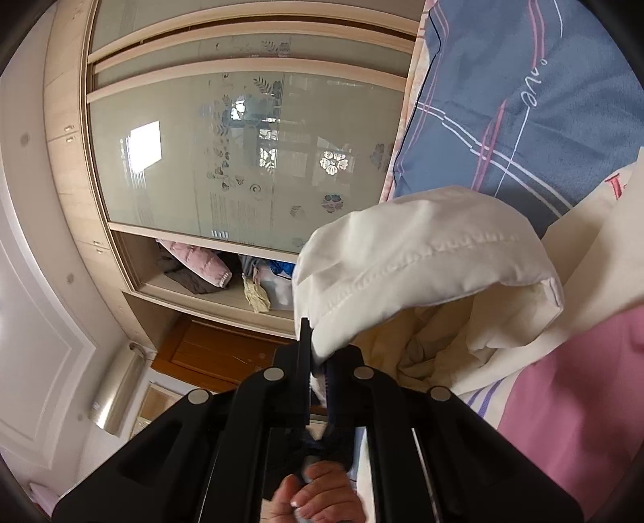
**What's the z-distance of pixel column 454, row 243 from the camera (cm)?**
8 cm

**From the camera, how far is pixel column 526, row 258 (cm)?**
8 cm

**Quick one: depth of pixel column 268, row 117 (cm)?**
74 cm

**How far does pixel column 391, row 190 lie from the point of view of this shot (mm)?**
714 mm

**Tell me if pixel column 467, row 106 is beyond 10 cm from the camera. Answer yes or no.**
yes

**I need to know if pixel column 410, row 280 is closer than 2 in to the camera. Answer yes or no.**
no

